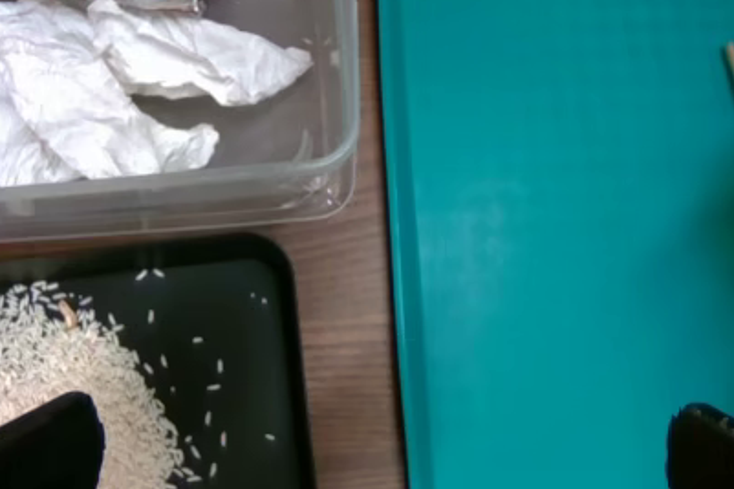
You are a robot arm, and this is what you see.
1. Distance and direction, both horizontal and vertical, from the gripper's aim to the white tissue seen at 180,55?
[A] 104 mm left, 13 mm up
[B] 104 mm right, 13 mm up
A
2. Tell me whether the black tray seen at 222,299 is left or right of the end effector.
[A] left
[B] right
A
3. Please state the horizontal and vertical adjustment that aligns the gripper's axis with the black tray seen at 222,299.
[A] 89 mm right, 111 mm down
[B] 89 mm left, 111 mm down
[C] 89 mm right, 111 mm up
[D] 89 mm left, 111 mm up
B
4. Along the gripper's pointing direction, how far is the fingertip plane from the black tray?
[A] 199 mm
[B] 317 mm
A
